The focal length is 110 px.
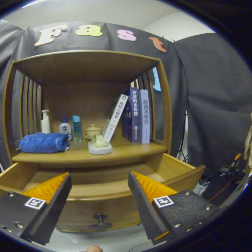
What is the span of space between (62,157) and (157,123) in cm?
74.0

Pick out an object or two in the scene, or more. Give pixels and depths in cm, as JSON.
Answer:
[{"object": "rolled towel", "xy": [44, 142], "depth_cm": 29.3}, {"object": "cabinet", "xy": [86, 105], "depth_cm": 61.4}, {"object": "countertop", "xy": [126, 151], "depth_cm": 37.1}, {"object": "pump bottle", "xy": [44, 121], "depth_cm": 45.5}, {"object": "small bottle", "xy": [65, 128], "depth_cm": 51.3}, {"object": "lidded cup", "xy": [92, 131], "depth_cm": 52.5}]

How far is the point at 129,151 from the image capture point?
363mm

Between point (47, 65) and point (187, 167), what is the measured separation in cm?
60.9

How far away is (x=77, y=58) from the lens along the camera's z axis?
31.4 cm

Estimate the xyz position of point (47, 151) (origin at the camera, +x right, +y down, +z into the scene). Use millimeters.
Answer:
(-248, 96, 299)

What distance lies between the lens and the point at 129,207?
0.182 meters

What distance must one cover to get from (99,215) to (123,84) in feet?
2.403

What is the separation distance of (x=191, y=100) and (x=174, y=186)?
1077 millimetres

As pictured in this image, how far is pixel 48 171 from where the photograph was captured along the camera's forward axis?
35.7 centimetres

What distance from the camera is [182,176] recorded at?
219 mm

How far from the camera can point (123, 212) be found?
18.3cm

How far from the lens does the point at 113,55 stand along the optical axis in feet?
1.097

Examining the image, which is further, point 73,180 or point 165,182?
point 73,180

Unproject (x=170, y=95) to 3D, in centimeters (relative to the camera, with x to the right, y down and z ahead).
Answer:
(40.2, -29.9, 92.4)

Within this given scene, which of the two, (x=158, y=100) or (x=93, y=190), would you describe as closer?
(x=93, y=190)

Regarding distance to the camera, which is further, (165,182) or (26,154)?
(26,154)

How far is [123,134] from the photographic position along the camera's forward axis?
2.078 ft
